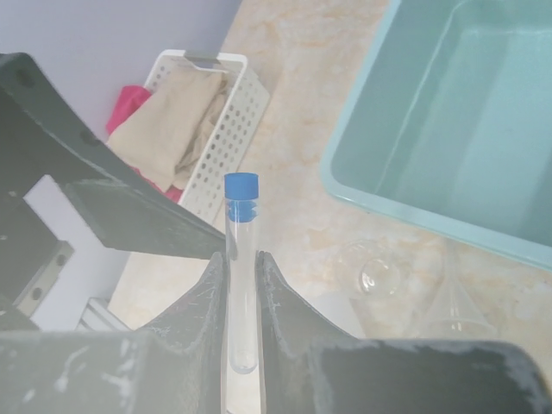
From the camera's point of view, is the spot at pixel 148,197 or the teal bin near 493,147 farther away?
The teal bin near 493,147.

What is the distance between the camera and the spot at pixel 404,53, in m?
0.367 meters.

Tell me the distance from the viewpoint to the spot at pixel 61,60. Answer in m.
0.521 meters.

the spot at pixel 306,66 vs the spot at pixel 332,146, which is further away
The spot at pixel 306,66.

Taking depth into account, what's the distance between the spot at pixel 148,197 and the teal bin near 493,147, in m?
0.374 meters.

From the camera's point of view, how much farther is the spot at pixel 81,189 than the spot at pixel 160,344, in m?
0.127 meters.

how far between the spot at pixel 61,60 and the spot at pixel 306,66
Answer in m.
0.358 meters.

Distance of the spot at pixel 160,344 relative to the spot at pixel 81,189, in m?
0.149 meters.

